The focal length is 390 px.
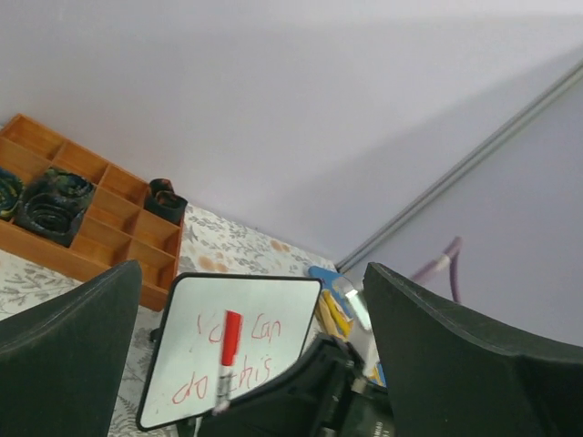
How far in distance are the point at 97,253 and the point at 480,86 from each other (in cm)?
89.4

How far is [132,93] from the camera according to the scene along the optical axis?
0.701 meters

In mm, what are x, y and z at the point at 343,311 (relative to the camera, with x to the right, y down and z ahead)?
(135, 246, 1042)

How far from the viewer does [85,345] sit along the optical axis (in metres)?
0.096

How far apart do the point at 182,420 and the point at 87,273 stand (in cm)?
25.2

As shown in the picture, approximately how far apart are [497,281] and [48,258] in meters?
0.937

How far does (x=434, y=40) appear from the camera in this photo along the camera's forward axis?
32.33 inches

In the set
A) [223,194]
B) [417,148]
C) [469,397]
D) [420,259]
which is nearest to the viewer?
[469,397]

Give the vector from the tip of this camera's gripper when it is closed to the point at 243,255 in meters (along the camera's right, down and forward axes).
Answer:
(-0.101, 0.067, 0.774)

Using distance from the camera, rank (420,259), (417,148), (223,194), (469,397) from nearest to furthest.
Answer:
1. (469,397)
2. (223,194)
3. (417,148)
4. (420,259)

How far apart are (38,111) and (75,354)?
0.740 metres

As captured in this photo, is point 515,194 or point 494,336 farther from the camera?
point 515,194

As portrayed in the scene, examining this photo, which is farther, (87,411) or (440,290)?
(440,290)

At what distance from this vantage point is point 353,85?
2.738 feet

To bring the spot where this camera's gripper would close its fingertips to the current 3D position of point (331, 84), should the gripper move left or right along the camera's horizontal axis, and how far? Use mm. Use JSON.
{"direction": "right", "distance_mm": 94}

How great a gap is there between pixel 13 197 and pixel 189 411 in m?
0.384

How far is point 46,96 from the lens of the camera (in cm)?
65.5

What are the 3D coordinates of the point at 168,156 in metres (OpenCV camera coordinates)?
(-0.261, -0.132, 0.814)

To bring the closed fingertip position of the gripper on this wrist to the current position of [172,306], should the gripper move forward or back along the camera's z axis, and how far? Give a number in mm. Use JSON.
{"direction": "forward", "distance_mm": 303}

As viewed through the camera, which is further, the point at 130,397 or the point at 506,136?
the point at 506,136

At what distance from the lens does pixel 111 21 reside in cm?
61.0

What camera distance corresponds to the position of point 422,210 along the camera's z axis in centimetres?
115.3

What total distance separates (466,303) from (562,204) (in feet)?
1.000

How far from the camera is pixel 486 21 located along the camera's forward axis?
2.717 feet

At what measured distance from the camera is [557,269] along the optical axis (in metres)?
0.879

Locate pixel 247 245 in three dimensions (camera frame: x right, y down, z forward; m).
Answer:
(-0.111, 0.067, 0.965)

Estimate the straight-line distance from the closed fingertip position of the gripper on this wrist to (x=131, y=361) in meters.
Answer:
0.484
